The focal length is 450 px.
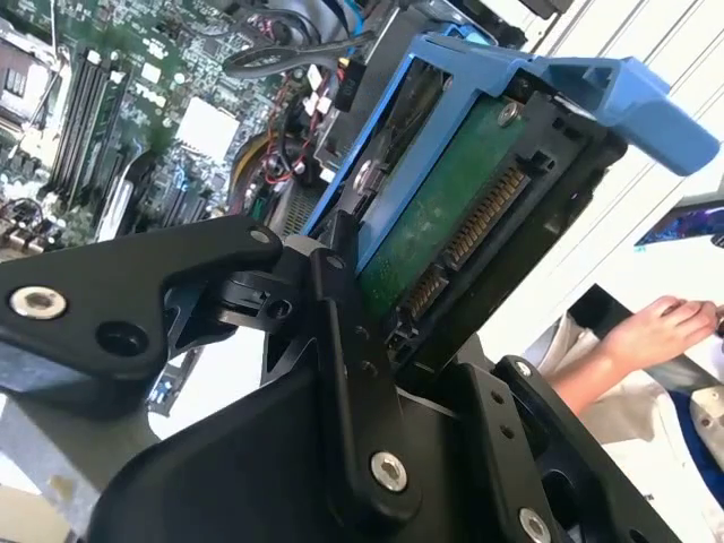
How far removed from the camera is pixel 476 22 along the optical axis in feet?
0.806

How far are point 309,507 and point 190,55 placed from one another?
1.331 feet

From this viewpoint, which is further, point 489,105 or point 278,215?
point 278,215

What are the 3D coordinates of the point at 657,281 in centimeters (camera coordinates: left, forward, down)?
(-42.9, 64.1, 1.7)

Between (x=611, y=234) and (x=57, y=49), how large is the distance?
0.561 metres

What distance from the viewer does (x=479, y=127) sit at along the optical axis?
103mm

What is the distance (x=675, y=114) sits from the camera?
0.245 ft

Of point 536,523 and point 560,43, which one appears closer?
point 536,523

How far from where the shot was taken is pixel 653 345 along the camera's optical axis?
2.144ft

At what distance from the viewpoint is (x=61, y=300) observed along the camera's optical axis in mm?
67

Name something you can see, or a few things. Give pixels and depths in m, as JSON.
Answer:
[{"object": "disk", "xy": [447, 216], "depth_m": 0.102}]

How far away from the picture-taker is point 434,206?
108mm

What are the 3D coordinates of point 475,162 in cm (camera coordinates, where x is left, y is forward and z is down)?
(-2.6, 10.0, -2.4)

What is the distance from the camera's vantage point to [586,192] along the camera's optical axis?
88 mm

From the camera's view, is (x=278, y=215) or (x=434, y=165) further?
(x=278, y=215)

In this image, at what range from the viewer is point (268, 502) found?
0.199 feet

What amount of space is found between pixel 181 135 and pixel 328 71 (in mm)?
162

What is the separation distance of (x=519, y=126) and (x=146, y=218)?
0.444 meters
